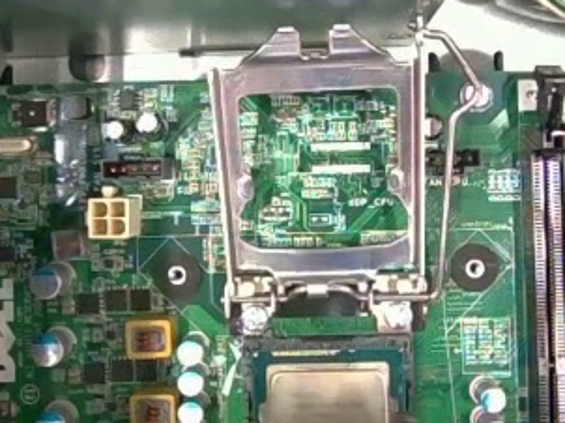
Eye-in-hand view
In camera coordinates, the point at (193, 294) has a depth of 19.2 cm.
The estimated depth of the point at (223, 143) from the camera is 16.9 cm.
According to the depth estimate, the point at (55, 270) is 18.6 cm from the camera.
